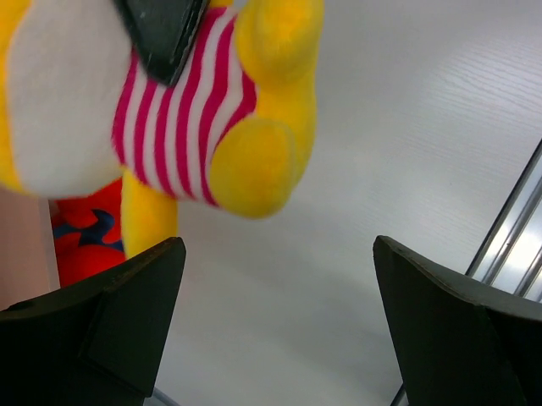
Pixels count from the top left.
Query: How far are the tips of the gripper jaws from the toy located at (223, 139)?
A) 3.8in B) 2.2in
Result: B) 2.2in
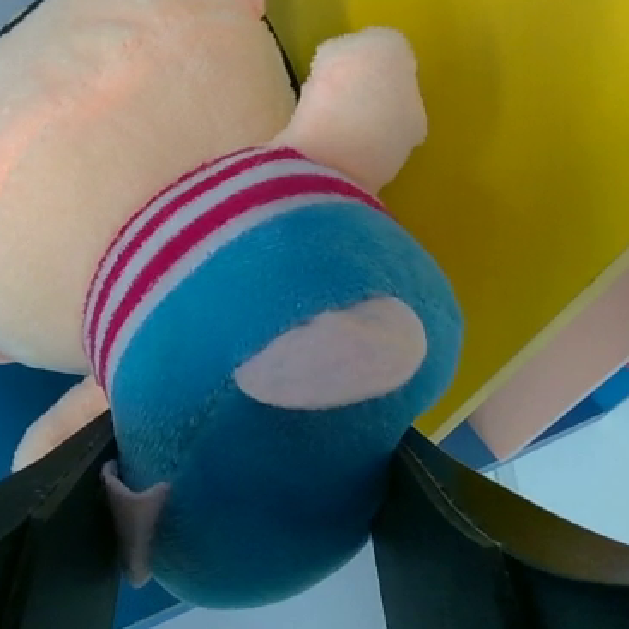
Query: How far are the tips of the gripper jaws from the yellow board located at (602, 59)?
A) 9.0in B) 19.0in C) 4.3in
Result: C) 4.3in
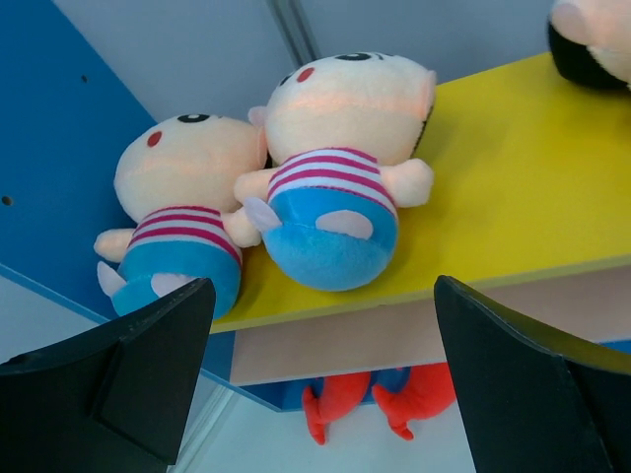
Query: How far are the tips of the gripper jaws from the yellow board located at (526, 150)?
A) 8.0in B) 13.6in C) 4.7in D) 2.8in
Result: A) 8.0in
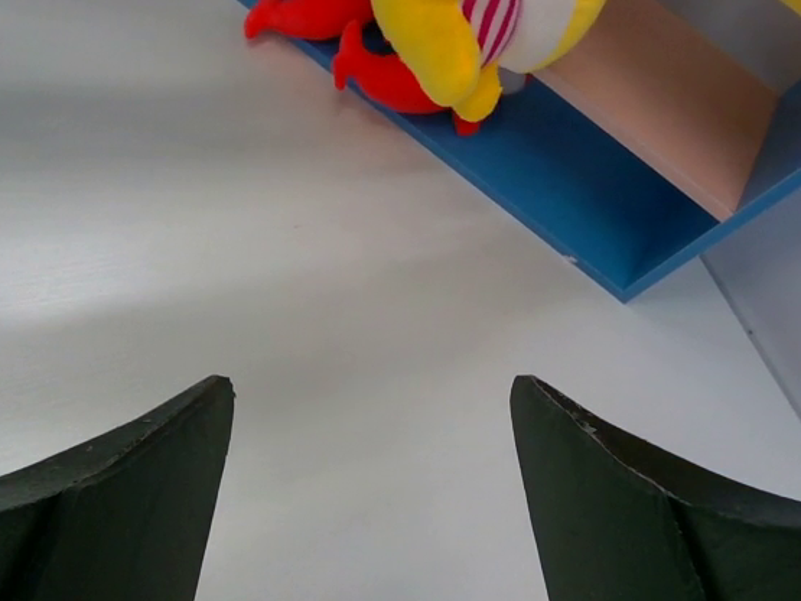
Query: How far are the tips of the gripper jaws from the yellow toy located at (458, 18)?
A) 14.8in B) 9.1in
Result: B) 9.1in
